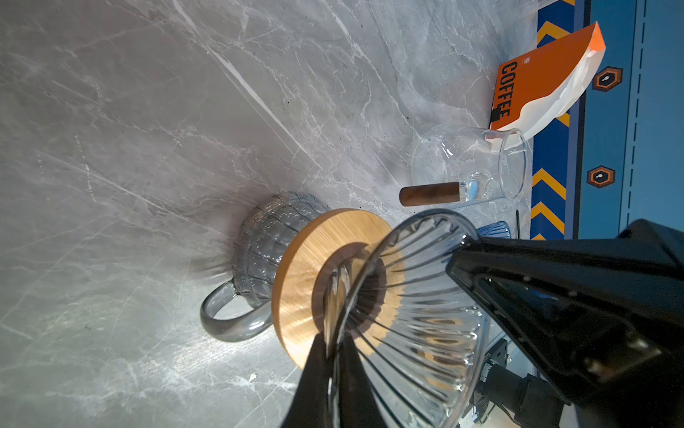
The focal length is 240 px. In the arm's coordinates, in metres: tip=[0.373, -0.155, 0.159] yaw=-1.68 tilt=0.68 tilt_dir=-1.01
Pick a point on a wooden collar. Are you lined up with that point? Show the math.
Wooden collar: pixel (307, 266)
Spot straight below the gripper: (288, 305)
Gap right in the picture ≈ 0.011 m
Gap up in the picture ≈ 0.018 m
Picture right, in the arm's axes = (cos(yaw), sin(yaw)) = (cos(-1.68), sin(-1.68)) = (-0.109, -0.994)
Picture up, in the arm's axes = (-sin(yaw), cos(yaw)) = (0.994, -0.109)
Move = gap right · picture right + gap up · picture up = 0.011 · (-0.109, -0.994) + 0.018 · (0.994, -0.109) = (0.017, -0.013) m
Goal = tip + move = (0.373, -0.155) + (0.017, -0.013) = (0.390, -0.168) m
Distance to move = √(0.017² + (-0.013)²) = 0.021 m
Lined up (within 0.02 m)? 0.021 ≥ 0.02, so no
